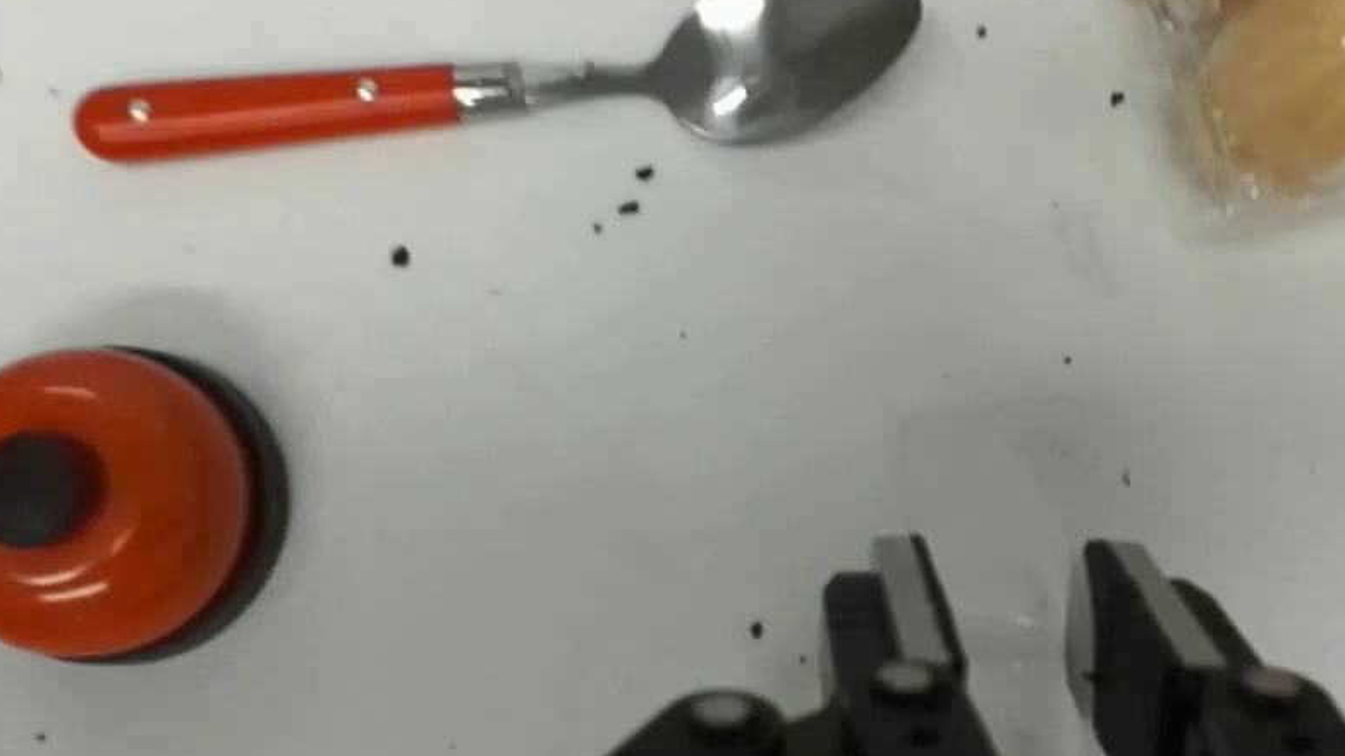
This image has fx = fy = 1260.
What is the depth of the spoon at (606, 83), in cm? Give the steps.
Physical span ≈ 16.2 cm
Edges: (216, 152), (915, 30)
Span in pixels = √((915 - 216)² + (152 - 30)²) = 710 px
Distance from the camera = focal length × physical span / span in pixels = 1260 × 16.2 / 710 = 28.7 cm
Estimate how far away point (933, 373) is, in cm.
29.5
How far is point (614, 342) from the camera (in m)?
0.292
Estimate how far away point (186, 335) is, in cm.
28.7
